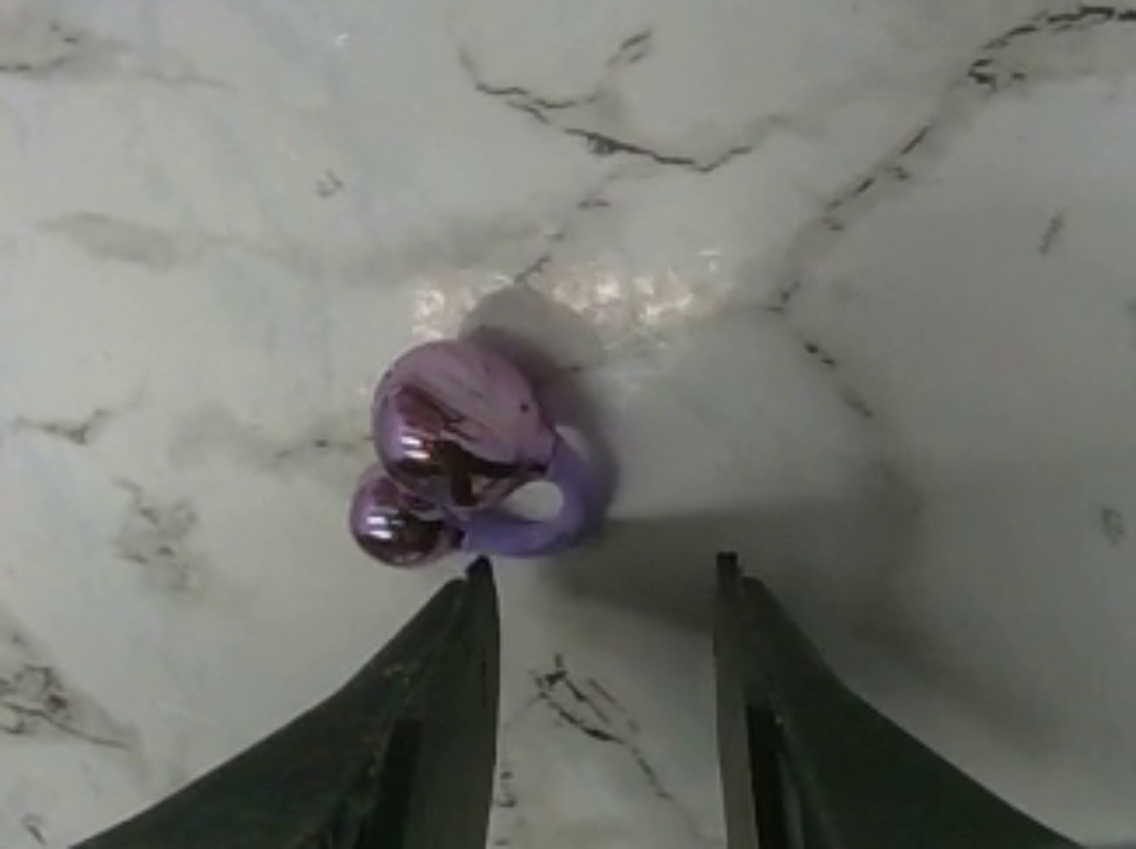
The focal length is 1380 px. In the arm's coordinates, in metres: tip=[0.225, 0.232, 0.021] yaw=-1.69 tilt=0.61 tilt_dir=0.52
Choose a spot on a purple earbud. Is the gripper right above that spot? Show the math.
Purple earbud: at (463, 427)
Spot straight below the gripper: (635, 586)
Gap right in the picture ≈ -0.013 m
Gap up in the picture ≈ 0.023 m
Picture right, in the arm's axes = (cos(yaw), sin(yaw)) = (cos(-1.69), sin(-1.69)) = (-0.119, -0.993)
Picture up, in the arm's axes = (-sin(yaw), cos(yaw)) = (0.993, -0.119)
Move = gap right × picture right + gap up × picture up = -0.013 × (-0.119, -0.993) + 0.023 × (0.993, -0.119) = (0.024, 0.010) m
New position = tip + move = (0.225, 0.232) + (0.024, 0.010) = (0.249, 0.242) m
Length of the move = √(0.024² + 0.010²) = 0.026 m
Lined up (within 0.02 m)? 0.026 ≥ 0.02, so no
